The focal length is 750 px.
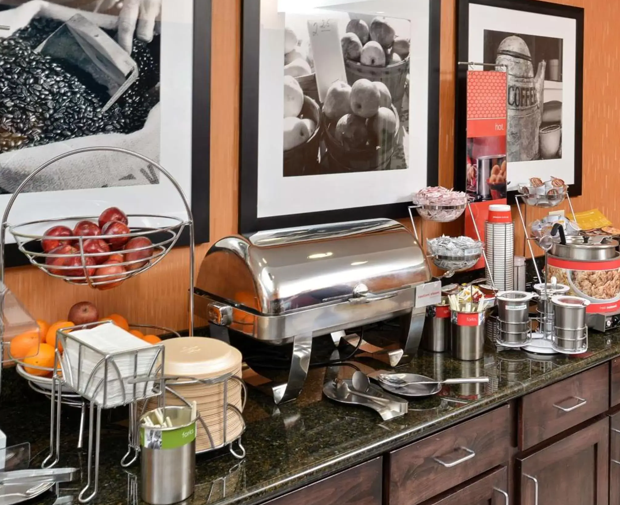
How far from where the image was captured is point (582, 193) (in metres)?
3.28

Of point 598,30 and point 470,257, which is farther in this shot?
point 598,30

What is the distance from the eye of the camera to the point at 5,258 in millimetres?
1732

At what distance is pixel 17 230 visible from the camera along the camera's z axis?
174 centimetres

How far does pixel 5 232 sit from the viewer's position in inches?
67.8

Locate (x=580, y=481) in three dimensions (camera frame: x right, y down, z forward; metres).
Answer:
(0.79, 0.67, 2.19)

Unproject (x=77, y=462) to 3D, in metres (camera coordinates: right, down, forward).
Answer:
(-0.45, 0.41, 1.48)

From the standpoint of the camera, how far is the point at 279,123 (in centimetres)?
218

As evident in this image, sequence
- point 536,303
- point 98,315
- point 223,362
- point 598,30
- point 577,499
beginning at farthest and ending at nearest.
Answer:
1. point 598,30
2. point 536,303
3. point 577,499
4. point 98,315
5. point 223,362

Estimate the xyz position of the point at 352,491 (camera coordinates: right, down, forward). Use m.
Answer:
(0.09, 0.50, 1.58)

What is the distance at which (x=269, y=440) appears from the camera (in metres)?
1.59

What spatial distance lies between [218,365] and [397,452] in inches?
17.9

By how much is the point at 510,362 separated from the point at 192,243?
951mm

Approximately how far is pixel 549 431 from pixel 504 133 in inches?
45.7

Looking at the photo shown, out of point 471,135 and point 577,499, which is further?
point 471,135

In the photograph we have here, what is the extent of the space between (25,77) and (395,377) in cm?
114

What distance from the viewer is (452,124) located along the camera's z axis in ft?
8.88

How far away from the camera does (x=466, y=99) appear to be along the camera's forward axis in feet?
8.74

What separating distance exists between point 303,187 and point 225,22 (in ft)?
1.73

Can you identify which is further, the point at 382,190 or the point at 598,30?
the point at 598,30

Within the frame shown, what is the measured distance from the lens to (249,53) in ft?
6.82

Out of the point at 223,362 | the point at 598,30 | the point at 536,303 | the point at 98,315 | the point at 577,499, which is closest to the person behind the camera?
the point at 223,362

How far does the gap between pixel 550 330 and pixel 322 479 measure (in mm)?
1021
